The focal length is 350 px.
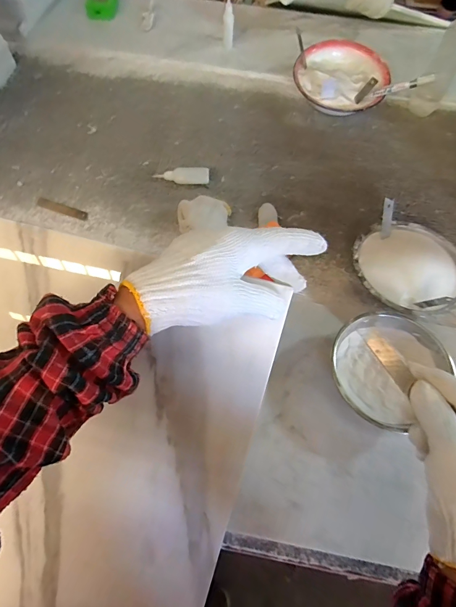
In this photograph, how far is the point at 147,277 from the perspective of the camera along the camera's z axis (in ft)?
0.805

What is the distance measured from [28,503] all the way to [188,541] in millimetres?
188

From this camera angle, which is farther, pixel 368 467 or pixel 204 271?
pixel 368 467

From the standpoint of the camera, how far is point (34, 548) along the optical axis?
1.346 ft

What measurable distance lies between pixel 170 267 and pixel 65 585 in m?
0.427

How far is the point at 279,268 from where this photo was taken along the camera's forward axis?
310mm

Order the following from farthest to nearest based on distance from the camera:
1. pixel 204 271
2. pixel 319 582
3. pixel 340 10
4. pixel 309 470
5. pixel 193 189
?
pixel 319 582
pixel 340 10
pixel 193 189
pixel 309 470
pixel 204 271

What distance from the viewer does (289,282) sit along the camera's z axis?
315 millimetres

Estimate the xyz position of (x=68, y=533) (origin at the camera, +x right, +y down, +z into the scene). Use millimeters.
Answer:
(-182, 263, 399)

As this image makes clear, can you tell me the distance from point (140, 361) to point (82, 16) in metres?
0.944

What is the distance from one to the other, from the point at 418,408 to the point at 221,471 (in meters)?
0.198

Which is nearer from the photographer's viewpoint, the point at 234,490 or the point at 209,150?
the point at 234,490

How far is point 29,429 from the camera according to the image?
21.5 cm

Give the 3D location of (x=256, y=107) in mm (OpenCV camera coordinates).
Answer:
(60, -415, 742)

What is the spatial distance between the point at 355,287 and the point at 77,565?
0.516 m

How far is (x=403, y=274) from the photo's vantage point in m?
0.506

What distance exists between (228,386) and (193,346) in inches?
2.07

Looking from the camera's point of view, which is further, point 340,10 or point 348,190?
point 340,10

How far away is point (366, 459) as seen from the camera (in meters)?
0.425

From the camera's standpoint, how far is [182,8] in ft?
2.915

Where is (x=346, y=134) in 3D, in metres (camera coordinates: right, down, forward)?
(0.243, -0.345, 0.715)

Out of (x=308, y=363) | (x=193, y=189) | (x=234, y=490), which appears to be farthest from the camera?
(x=193, y=189)

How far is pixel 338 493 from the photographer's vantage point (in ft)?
1.330
